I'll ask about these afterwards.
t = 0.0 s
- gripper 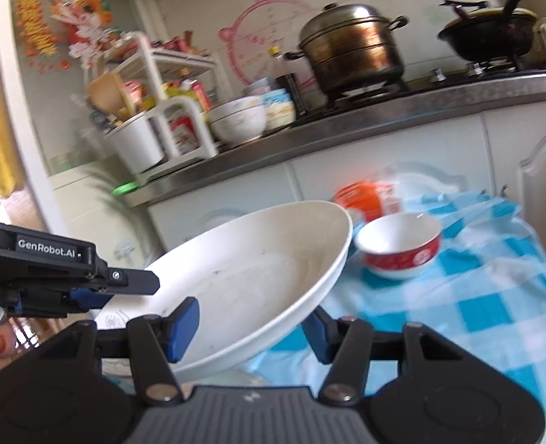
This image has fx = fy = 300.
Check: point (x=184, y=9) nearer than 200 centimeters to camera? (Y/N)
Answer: Y.
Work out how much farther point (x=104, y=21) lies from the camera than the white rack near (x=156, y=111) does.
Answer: The extra depth of point (x=104, y=21) over the white rack near (x=156, y=111) is 12.7 centimeters.
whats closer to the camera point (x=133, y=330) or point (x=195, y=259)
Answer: Out of point (x=133, y=330) and point (x=195, y=259), closest to the camera is point (x=133, y=330).
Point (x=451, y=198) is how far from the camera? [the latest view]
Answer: Point (x=451, y=198) is at a depth of 48.8 centimeters.
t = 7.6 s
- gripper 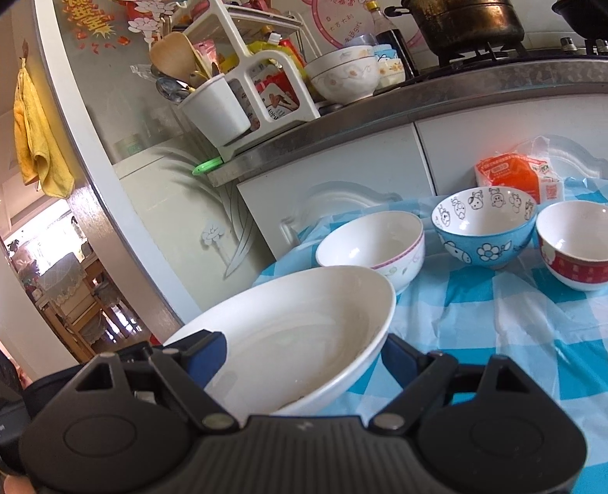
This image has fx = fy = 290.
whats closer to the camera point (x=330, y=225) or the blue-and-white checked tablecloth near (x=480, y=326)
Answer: Of the blue-and-white checked tablecloth near (x=480, y=326) and point (x=330, y=225), the one nearer the lens is the blue-and-white checked tablecloth near (x=480, y=326).
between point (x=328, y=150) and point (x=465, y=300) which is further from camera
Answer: Between point (x=328, y=150) and point (x=465, y=300), the object deeper in the scene is point (x=328, y=150).
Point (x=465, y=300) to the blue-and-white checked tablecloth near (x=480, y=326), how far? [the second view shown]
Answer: The vector from point (x=465, y=300) to the blue-and-white checked tablecloth near (x=480, y=326) has a length of 3.8 centimeters.
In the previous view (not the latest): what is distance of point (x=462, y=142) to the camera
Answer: The camera is separated from point (x=462, y=142) by 46.5 centimeters.
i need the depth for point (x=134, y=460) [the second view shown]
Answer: Seen from the camera, point (x=134, y=460) lies at a depth of 3.6 centimeters.
